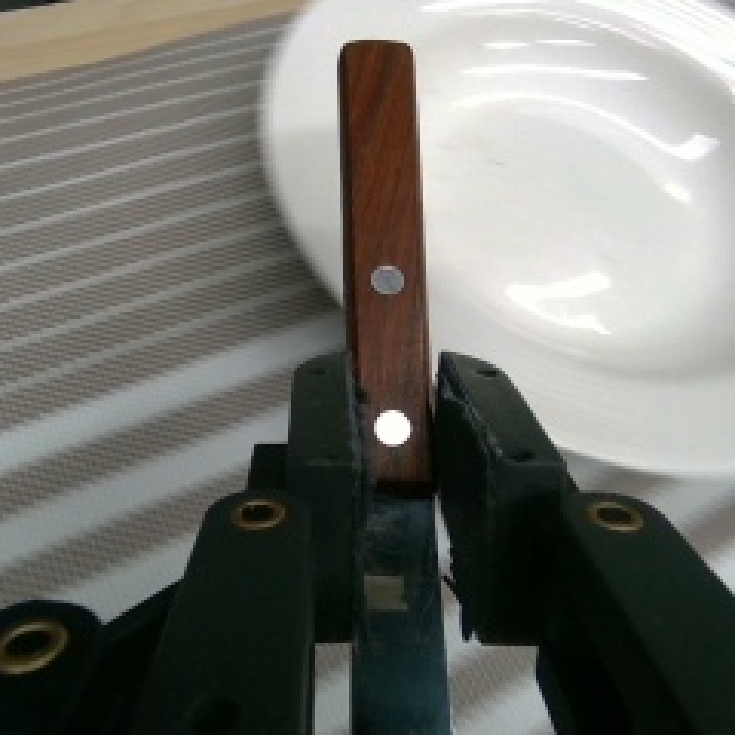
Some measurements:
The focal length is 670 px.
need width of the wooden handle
0.013 m
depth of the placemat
0.189 m from the camera.
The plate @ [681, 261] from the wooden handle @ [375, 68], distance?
It comes to 0.151 m.
